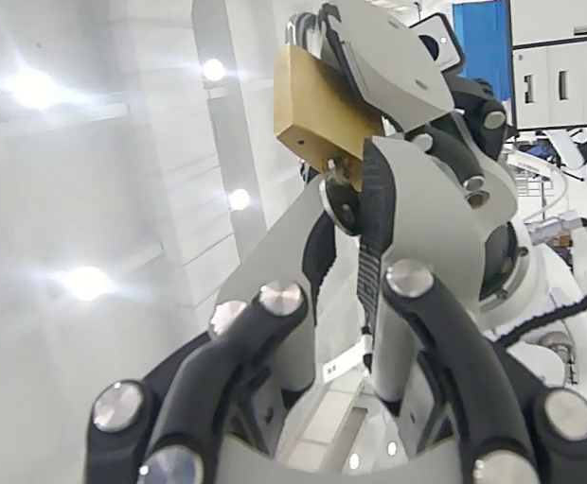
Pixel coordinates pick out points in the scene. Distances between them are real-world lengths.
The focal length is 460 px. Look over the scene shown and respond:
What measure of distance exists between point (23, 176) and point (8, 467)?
90.72 inches

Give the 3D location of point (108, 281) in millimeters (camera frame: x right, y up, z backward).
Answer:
(-1664, -343, -4356)

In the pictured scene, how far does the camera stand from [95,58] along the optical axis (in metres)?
4.022

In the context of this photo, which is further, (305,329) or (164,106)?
(164,106)

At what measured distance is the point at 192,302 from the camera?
489.3 cm

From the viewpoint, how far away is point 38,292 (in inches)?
154.28

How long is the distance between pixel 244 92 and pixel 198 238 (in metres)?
1.816

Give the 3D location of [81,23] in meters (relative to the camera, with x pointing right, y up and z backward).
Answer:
(-1.878, 1.950, -3.886)

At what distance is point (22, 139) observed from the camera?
3662 millimetres

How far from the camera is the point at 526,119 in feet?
5.046

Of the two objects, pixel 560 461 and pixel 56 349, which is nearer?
pixel 560 461

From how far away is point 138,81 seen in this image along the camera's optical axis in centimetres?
414.7

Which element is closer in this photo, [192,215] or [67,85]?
[67,85]

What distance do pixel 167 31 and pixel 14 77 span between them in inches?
57.81

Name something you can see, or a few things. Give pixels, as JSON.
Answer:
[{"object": "padlock", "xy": [321, 104]}, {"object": "key", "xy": [341, 180]}]

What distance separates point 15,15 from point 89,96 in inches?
33.49

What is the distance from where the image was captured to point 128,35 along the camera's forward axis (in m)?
4.006

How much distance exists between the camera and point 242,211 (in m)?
5.485
